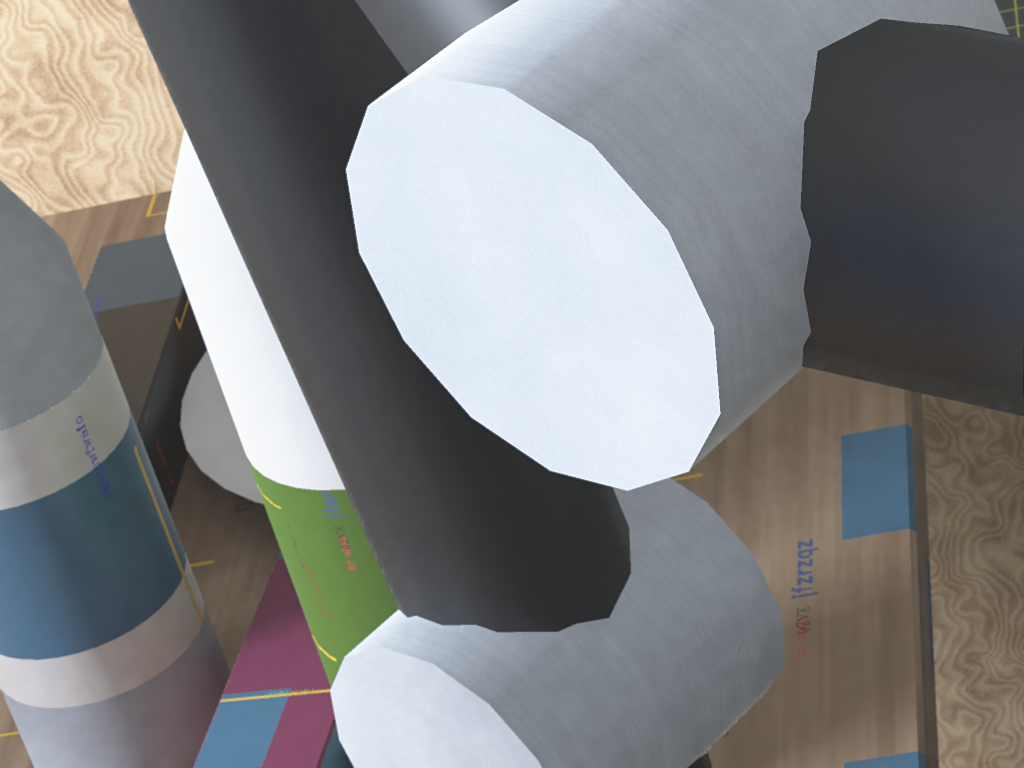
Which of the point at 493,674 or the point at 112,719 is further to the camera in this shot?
the point at 112,719

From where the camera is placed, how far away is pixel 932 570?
6.034 ft

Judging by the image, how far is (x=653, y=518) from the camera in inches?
35.10

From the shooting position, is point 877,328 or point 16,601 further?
point 16,601

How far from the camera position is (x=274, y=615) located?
1.178 meters

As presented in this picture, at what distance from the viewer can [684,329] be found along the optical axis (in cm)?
56.1

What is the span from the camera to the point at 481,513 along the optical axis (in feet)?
2.783

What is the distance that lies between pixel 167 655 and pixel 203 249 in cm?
22.7

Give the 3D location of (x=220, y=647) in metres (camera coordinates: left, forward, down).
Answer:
(0.102, 1.204, 0.092)

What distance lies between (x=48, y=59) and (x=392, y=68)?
0.931 m

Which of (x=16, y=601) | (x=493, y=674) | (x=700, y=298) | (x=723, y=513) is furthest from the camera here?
(x=723, y=513)

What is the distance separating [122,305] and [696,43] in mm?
847

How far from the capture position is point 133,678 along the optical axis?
1.160 m

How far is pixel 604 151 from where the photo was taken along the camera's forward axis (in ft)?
1.807

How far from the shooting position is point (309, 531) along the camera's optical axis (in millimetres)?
1027

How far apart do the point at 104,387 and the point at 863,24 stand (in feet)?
1.909

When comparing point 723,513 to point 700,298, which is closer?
point 700,298

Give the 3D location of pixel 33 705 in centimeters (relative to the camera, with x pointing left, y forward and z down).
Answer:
(16.2, 116.8, 10.9)

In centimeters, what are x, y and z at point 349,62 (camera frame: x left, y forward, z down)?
(3.8, 80.0, -7.5)

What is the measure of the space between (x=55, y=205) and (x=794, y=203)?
122.3cm

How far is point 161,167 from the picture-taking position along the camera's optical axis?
1.741 meters

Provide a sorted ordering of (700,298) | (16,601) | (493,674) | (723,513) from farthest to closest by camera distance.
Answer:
(723,513) > (16,601) > (493,674) > (700,298)

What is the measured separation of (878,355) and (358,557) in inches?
18.15
